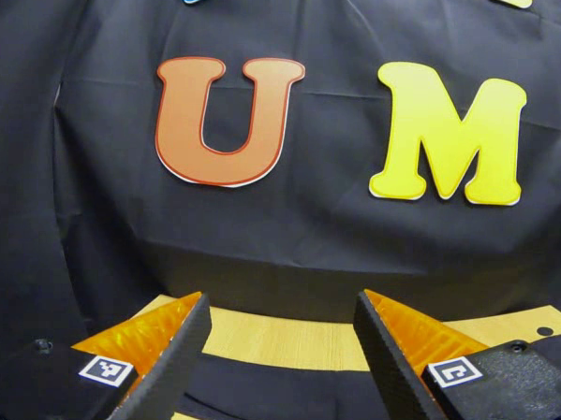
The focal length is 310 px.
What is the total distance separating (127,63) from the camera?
535 millimetres

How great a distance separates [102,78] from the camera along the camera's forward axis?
0.527m

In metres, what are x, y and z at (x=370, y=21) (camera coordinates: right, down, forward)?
(0.183, -0.429, 0.474)

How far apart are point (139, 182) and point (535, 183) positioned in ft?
2.779

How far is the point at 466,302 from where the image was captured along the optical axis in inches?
22.04

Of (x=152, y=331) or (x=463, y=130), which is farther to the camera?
(x=463, y=130)

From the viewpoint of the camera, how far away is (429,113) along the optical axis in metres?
0.487

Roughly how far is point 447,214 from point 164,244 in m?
0.579

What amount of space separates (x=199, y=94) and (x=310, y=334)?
0.602 m

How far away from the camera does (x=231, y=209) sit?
1.856 feet

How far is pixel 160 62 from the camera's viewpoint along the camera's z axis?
21.34 inches

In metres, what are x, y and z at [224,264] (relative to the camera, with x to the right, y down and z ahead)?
(-0.114, 0.127, 0.594)

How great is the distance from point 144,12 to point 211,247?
645 millimetres

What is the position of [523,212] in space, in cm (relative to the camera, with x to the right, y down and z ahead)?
(50.8, 2.5, 48.0)

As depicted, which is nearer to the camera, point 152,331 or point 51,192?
point 152,331

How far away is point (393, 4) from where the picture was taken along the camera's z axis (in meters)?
0.456

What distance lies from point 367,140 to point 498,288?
0.491 m

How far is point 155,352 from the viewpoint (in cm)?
8.9

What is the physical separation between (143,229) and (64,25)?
24.57 inches

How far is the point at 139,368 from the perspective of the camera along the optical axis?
0.253 feet
